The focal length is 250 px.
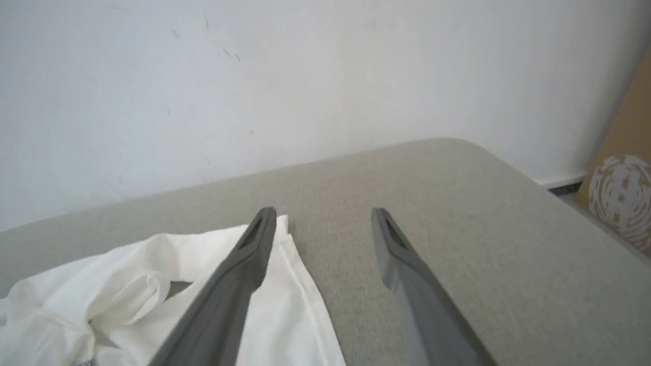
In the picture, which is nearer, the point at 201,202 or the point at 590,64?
the point at 201,202

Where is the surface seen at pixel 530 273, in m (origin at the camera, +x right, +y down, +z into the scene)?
(0.193, 0.084, 0.227)

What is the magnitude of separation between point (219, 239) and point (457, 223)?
0.28 metres

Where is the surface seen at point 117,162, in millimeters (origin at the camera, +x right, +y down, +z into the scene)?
(-490, -49, 588)

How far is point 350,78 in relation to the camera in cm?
52.1

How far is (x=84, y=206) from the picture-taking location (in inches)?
25.64

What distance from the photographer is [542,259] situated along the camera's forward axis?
0.775 ft

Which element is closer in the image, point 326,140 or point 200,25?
point 200,25

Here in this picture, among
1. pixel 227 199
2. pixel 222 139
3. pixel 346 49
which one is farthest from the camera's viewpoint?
pixel 222 139

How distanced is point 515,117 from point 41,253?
0.98m

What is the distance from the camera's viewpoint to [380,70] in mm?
518

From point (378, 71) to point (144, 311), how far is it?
535 mm

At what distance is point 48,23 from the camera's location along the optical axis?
1.371 ft

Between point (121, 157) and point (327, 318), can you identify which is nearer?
point (327, 318)

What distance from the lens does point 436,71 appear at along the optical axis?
0.53 meters

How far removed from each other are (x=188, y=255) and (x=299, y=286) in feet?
0.45

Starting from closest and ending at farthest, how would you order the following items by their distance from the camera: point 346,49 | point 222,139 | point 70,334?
1. point 70,334
2. point 346,49
3. point 222,139

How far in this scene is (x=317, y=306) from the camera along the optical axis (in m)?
0.23

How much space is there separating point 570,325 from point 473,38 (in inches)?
20.48

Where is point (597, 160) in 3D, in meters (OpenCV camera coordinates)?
(0.728, -0.059, 0.629)

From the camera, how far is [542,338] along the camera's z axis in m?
0.18

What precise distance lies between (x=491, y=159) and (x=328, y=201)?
0.28 m

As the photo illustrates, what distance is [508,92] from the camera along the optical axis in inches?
22.26
